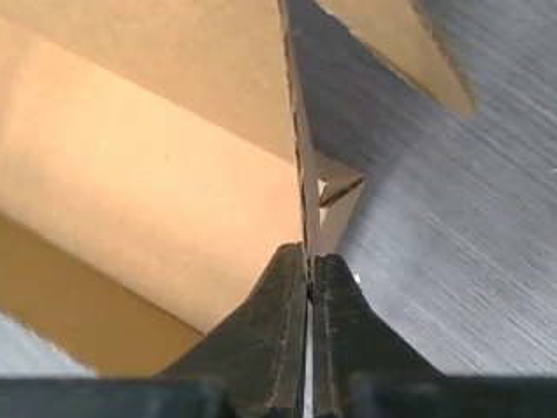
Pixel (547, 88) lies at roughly 22.9 cm from the camera.
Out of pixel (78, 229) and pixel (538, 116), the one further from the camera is pixel (78, 229).
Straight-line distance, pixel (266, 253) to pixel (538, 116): 11.3 cm.
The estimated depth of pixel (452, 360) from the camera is 25.1 cm.
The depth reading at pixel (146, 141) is 28.1 cm.
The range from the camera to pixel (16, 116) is 30.1 cm.
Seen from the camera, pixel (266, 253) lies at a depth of 26.8 cm.
